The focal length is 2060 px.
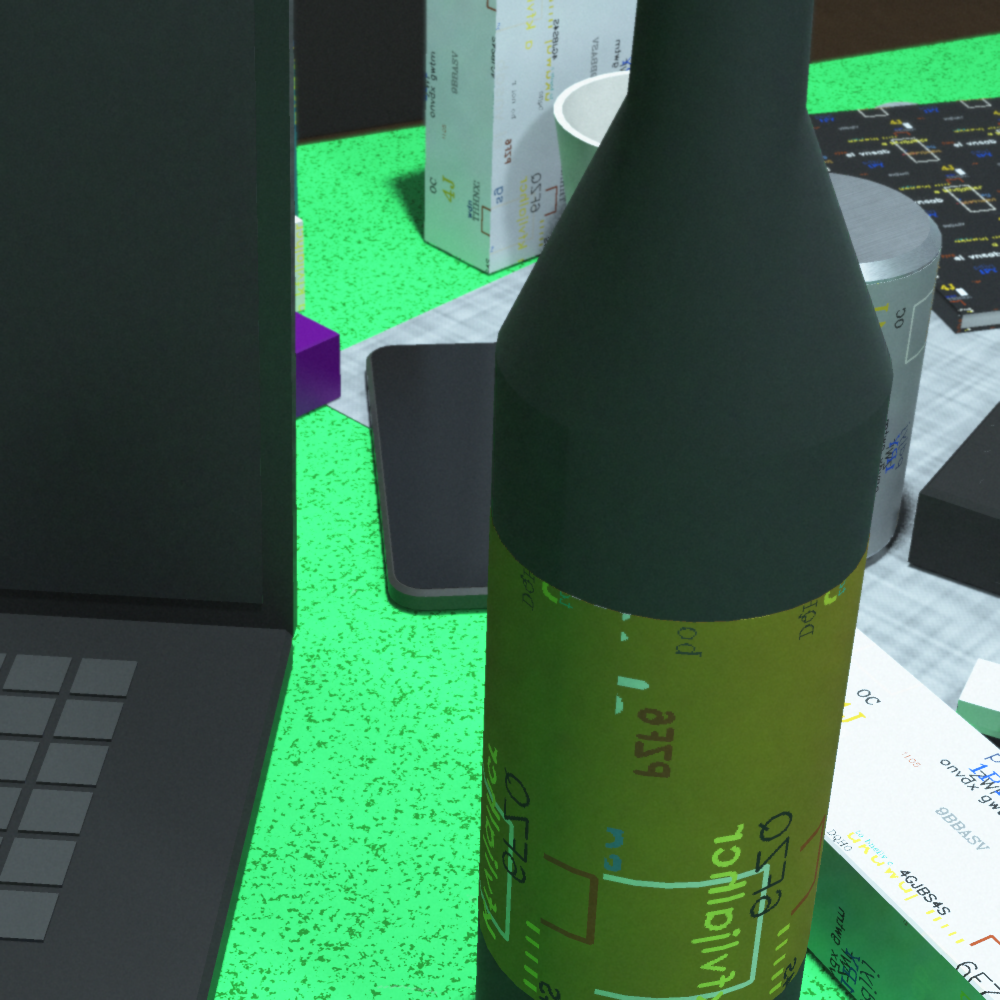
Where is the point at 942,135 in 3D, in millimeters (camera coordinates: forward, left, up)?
(942, -202, 166)

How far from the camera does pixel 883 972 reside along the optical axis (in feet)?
1.616

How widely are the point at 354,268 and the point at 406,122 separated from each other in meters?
1.718

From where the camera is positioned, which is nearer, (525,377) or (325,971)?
(525,377)

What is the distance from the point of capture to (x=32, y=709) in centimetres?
57.2

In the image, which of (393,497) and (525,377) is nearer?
(525,377)

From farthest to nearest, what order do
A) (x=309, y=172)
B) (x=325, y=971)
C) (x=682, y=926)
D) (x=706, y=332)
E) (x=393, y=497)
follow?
(x=309, y=172)
(x=393, y=497)
(x=325, y=971)
(x=682, y=926)
(x=706, y=332)

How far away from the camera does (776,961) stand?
0.446 meters

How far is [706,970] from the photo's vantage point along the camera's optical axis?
1.425 feet

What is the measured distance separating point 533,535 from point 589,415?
1.28 inches

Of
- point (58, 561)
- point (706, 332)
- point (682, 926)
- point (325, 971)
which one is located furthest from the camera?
point (58, 561)

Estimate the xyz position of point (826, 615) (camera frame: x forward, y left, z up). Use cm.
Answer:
(39.6, -6.3, -2.2)

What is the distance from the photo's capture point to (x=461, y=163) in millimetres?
819

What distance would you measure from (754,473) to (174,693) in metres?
0.262

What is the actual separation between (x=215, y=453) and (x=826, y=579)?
0.797 ft

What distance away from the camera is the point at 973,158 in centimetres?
92.1

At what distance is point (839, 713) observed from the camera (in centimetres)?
42.4

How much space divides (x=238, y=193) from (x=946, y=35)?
2.432 meters

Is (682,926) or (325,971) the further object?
(325,971)

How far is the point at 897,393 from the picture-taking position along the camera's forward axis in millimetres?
630

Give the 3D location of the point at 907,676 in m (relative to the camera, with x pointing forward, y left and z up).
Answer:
(0.555, -0.110, -0.047)

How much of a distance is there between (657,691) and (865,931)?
0.135m

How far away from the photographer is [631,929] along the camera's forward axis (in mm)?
427
